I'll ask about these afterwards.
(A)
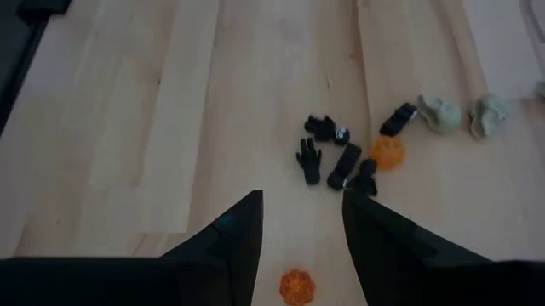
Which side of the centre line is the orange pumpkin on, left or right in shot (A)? right
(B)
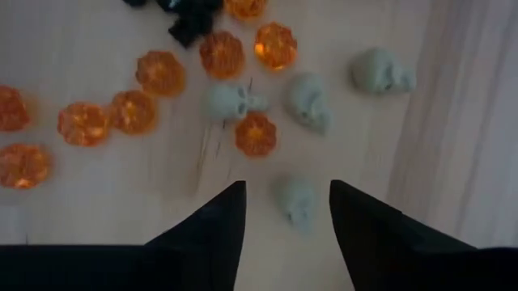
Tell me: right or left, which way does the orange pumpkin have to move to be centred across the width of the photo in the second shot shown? right
